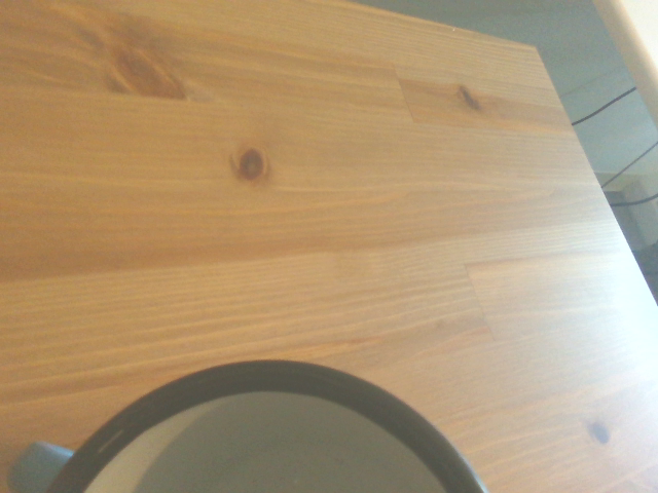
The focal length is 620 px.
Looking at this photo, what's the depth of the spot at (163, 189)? 10.5 in
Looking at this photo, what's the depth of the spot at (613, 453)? 14.1 in
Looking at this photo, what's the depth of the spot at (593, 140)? 58.2 in
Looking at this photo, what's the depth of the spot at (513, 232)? 15.5 in
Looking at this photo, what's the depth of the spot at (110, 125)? 10.4 in
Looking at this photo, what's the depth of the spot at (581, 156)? 19.0 in
